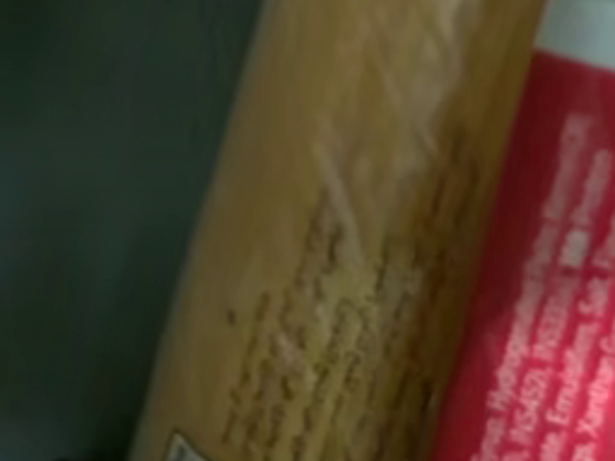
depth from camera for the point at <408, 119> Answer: about 5.6 centimetres
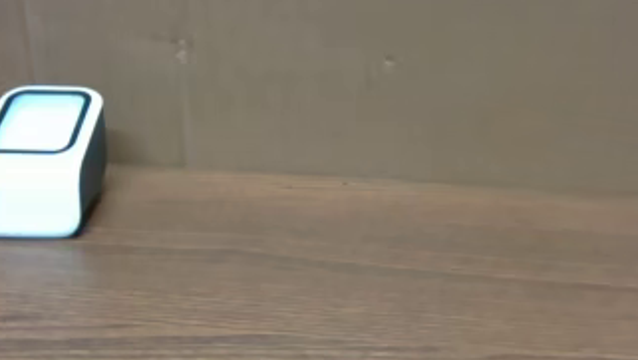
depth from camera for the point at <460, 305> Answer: about 44.3 centimetres
